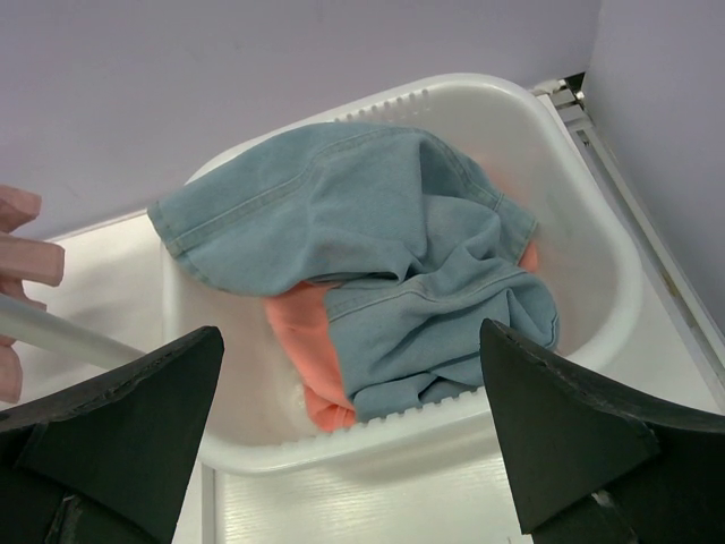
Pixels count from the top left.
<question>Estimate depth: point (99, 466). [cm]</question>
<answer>Approximately 8.1 cm.</answer>
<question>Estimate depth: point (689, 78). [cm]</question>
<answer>Approximately 38.4 cm.</answer>
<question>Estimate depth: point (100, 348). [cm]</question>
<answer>Approximately 34.1 cm.</answer>
